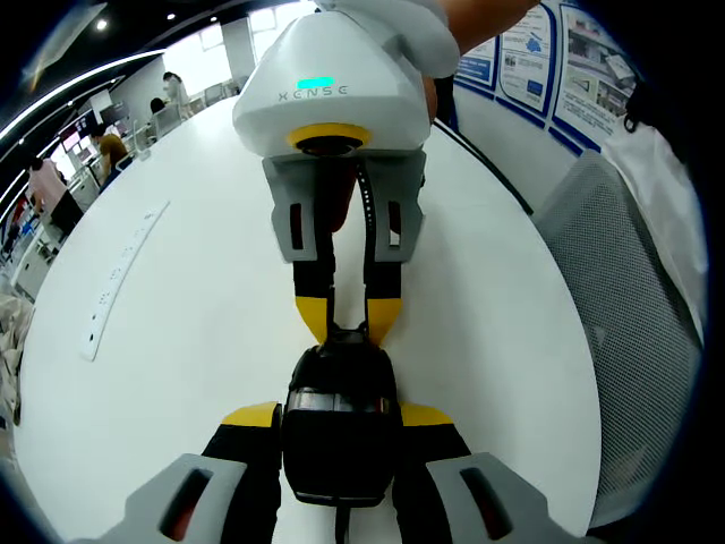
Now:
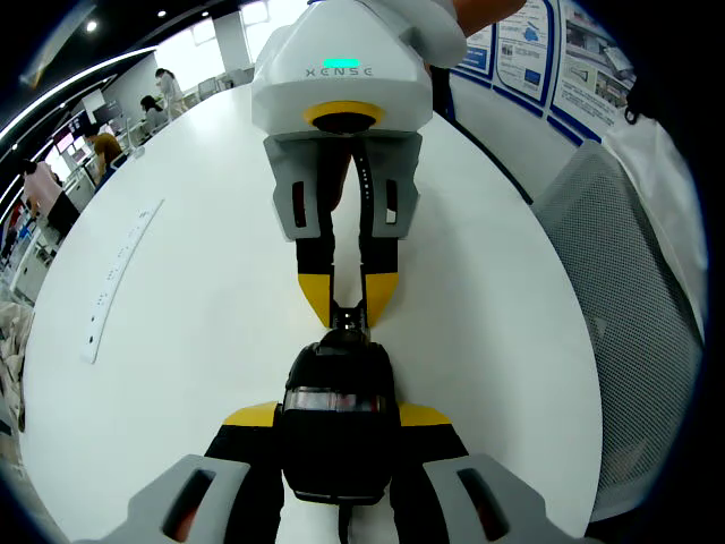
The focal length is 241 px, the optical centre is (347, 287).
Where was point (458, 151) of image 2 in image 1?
[460, 164]
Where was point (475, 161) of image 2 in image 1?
[477, 175]
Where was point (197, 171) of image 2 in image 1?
[203, 179]
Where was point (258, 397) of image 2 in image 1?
[262, 404]
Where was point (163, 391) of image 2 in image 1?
[166, 396]
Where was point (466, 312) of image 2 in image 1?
[467, 324]
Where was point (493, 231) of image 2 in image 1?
[494, 245]
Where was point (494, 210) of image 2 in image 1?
[495, 223]
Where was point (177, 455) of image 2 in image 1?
[174, 455]
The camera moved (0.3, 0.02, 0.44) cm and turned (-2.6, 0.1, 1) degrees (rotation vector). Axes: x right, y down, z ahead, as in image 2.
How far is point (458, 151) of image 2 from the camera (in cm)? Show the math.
Match in image 1: (460, 164)
Lens distortion: too large to triangulate
Depth by eye ≈ 33.1 cm
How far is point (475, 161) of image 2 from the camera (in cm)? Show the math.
Match in image 1: (477, 175)
Lens distortion: too large to triangulate
Depth by eye ≈ 31.4 cm
